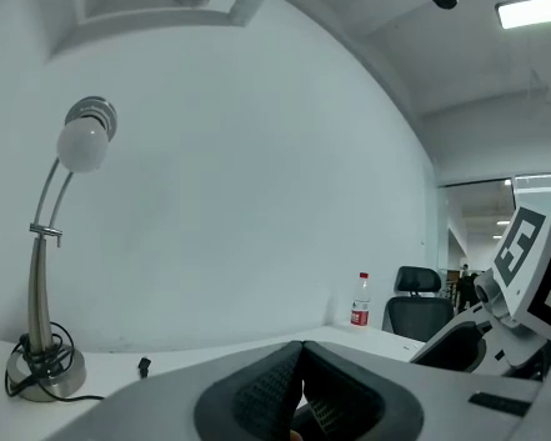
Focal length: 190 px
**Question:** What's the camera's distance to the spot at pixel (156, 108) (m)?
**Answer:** Around 0.424 m.

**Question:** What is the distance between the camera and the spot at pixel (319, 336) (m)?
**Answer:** Around 0.536 m.

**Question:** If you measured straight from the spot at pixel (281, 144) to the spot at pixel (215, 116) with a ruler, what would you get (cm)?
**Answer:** Around 22.0 cm.

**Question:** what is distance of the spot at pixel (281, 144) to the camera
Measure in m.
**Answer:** Around 0.614 m.

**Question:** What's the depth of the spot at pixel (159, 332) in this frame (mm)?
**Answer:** Around 365 mm.

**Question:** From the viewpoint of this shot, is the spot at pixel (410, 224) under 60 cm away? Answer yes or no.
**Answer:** No.

